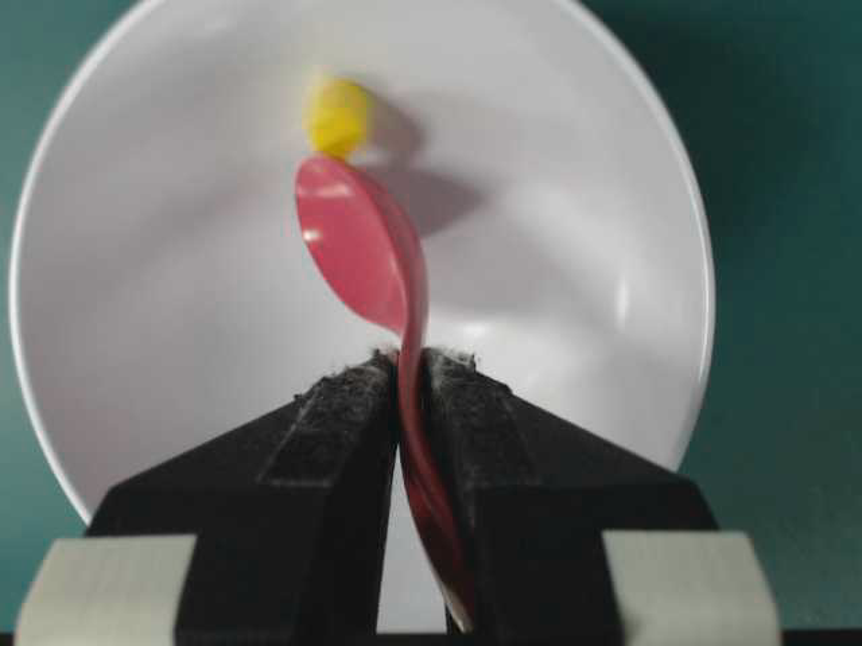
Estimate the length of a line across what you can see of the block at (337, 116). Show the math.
Actual size ≈ 1.8 cm
Edges: (308, 108), (375, 128)
Size in pixels = √((375 - 308)² + (128 - 108)²) = 70 px
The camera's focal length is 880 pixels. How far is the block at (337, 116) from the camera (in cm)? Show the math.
Distance = focal length · actual size / size in pixels = 880 · 1.8 / 70 = 22.6 cm
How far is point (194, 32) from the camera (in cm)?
19.7
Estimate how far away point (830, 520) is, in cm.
22.8
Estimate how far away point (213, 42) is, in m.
0.20
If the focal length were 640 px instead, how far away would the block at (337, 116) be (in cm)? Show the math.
Distance = focal length · actual size / size in pixels = 640 · 1.8 / 70 = 16.5 cm
